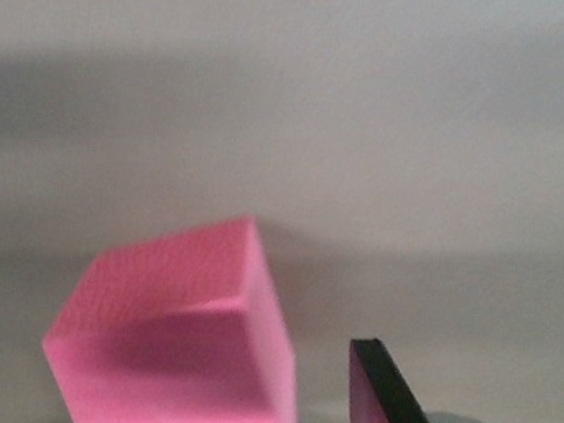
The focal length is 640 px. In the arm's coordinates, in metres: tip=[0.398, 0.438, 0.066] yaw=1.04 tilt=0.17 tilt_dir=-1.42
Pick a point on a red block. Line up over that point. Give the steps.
Red block: pixel (180, 362)
Spot straight below the gripper: (164, 349)
Gap right in the picture ≈ 0.004 m
Gap up in the picture ≈ -0.001 m
Picture right, in the arm's axes = (cos(yaw), sin(yaw)) = (cos(1.04), sin(1.04)) = (0.506, 0.862)
Picture up, in the arm's axes = (-sin(yaw), cos(yaw)) = (-0.862, 0.506)
Move = gap right · picture right + gap up · picture up = 0.004 · (0.506, 0.862) + (-0.001) · (-0.862, 0.506) = (0.003, 0.003) m
Goal = tip + move = (0.398, 0.438) + (0.003, 0.003) = (0.401, 0.441) m
Distance to move = √(0.003² + 0.003²) = 0.004 m
Lined up to begin with (within 0.02 m)? 0.004 < 0.02, so yes
